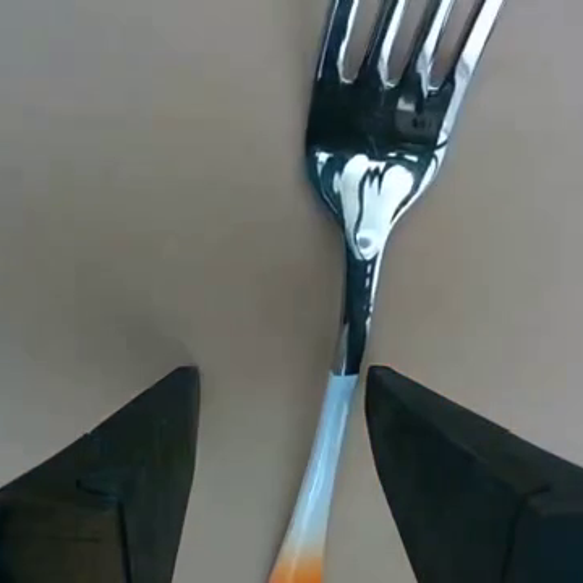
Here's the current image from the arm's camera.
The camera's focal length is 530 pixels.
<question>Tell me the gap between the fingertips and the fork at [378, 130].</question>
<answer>About 5.4cm from the fork at [378, 130].</answer>
